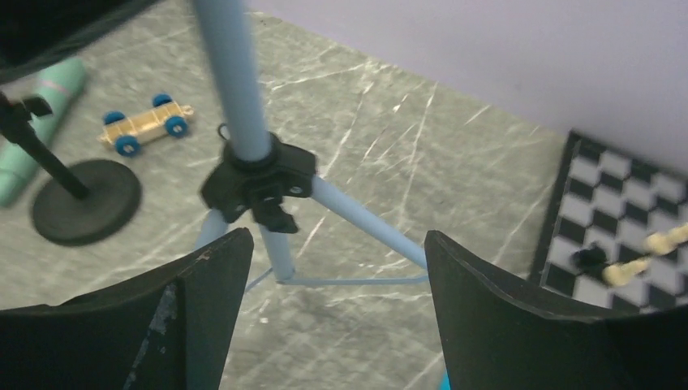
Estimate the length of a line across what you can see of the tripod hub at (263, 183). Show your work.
True size ≈ 5.0 cm
Edge pixels: (217, 166), (302, 198)
Size in the image = √((302 − 217)² + (198 − 166)²) = 91 px
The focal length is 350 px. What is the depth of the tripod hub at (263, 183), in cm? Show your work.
Distance from the camera = focal length × true size / size in the image = 350 × 5.0 / 91 = 19.2 cm
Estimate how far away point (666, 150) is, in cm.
48.4
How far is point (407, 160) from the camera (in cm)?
49.3
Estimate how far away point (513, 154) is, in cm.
51.3
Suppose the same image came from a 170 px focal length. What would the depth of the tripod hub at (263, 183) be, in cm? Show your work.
Distance from the camera = focal length × true size / size in the image = 170 × 5.0 / 91 = 9.3 cm
